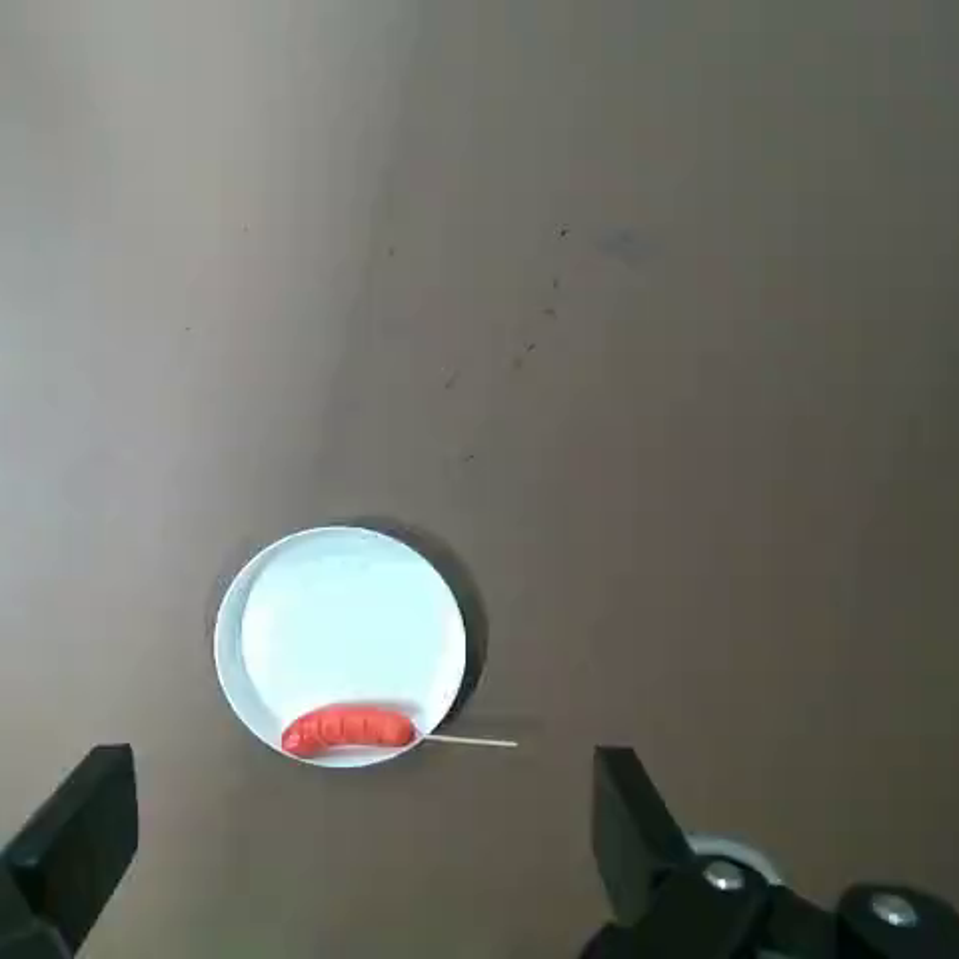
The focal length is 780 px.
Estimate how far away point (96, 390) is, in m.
0.558
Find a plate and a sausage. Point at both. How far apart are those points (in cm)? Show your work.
Plate: at (340, 614), depth ≈ 57.6 cm
Sausage: at (326, 728), depth ≈ 56.4 cm
Difference across the image ≈ 8.2 cm
Depth difference = 57.6 - 56.4 = 1.2 cm
Distance = √(difference across the image² + depth difference²) = √(8.2² + 1.2²) = 8.3 cm
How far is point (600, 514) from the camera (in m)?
0.567
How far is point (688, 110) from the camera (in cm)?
53.0
